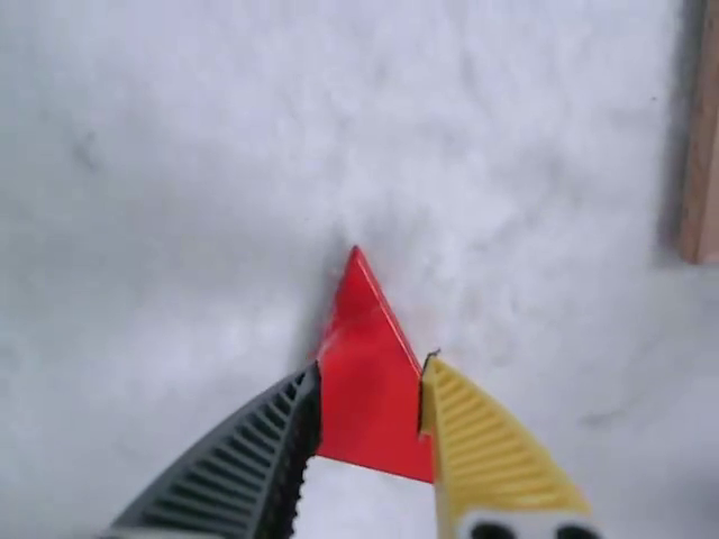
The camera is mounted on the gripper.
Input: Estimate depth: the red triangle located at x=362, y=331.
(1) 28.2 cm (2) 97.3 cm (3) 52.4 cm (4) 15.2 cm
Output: 4
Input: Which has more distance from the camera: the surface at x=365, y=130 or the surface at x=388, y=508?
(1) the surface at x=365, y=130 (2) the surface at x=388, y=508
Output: 2
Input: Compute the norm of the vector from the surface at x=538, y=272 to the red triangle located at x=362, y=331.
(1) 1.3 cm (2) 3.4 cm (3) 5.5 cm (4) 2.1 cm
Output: 3
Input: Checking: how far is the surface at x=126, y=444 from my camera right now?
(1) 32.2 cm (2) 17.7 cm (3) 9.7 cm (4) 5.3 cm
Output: 2
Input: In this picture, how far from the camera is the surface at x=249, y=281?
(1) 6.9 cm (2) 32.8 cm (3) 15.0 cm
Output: 3
